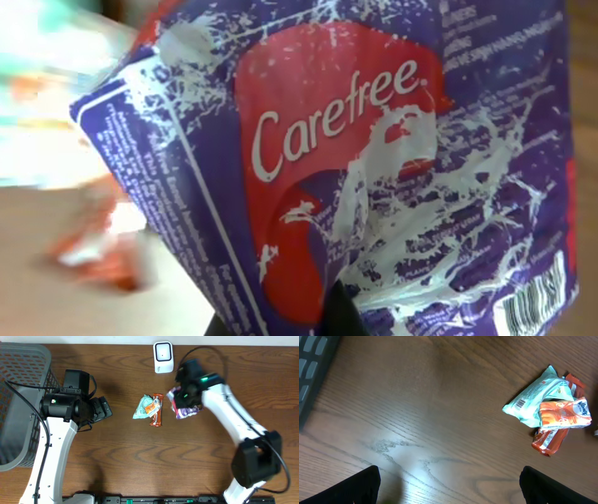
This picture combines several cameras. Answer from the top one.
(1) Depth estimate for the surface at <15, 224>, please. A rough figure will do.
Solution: Around 24 cm.
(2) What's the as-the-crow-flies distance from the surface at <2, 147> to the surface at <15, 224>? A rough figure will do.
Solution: About 8 cm apart.
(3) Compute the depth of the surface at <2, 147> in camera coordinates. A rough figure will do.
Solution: About 18 cm.
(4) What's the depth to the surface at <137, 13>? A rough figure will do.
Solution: It's about 20 cm away.
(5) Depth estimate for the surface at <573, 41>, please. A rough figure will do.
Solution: Its depth is about 18 cm.
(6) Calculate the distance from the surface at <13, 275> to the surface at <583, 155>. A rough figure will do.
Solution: Around 32 cm.
